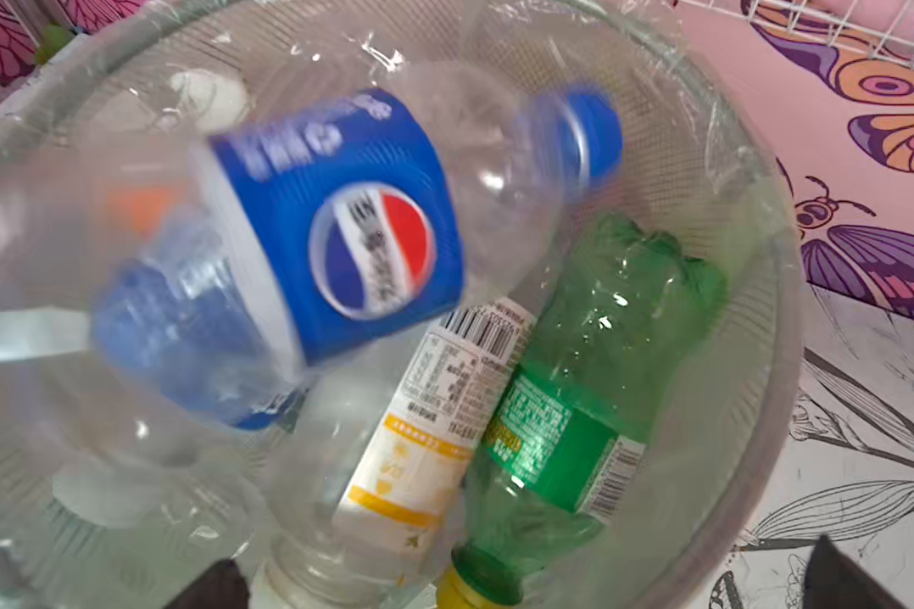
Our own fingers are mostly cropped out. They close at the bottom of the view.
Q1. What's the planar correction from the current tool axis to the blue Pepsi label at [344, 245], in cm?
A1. left 5.6cm; up 1.7cm

